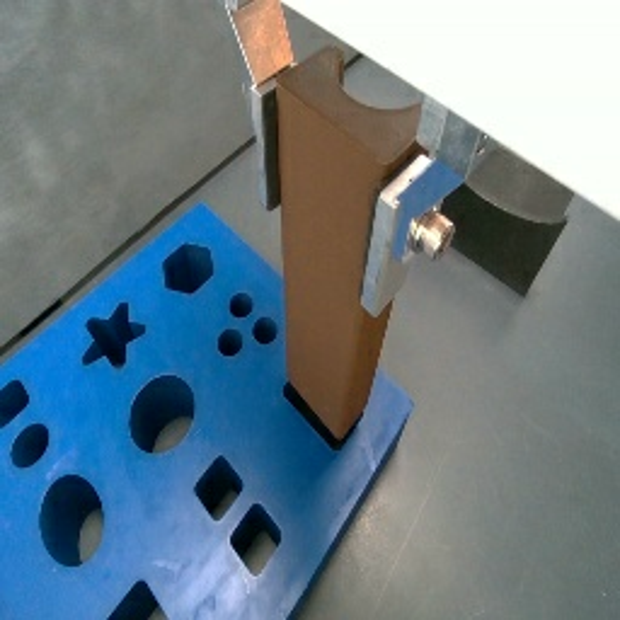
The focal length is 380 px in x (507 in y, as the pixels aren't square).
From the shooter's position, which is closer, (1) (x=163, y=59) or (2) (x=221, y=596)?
(2) (x=221, y=596)

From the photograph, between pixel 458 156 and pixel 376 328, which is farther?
pixel 376 328

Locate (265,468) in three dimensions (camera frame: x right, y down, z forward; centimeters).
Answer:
(-2.3, 7.3, 23.6)

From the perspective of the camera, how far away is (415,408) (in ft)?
1.020

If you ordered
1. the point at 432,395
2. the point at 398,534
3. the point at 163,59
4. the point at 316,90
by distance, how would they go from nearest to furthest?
the point at 316,90, the point at 398,534, the point at 432,395, the point at 163,59

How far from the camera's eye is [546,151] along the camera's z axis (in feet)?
0.223

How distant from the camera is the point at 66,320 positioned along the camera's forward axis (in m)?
0.284

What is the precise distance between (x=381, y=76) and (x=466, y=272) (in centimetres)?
29.3

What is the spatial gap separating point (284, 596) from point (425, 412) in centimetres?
16.2

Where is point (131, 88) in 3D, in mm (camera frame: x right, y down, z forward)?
(-174, -172, 384)

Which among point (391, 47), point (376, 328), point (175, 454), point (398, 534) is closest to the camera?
point (391, 47)

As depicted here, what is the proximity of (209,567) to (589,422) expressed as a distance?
30.5cm

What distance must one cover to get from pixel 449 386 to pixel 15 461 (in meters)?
0.319

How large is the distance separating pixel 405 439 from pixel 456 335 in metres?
0.096

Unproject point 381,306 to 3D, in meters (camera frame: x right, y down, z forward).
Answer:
(0.028, -0.002, 0.136)

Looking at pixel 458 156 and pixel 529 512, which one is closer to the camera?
pixel 458 156

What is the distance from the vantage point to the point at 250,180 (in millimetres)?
440

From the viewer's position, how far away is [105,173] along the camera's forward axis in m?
0.371

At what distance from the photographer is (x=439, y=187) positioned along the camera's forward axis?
111mm

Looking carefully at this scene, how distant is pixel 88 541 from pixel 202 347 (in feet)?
0.414

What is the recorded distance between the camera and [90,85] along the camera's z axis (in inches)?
14.28

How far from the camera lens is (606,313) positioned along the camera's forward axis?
35.9cm

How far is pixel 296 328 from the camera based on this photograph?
20.2 cm
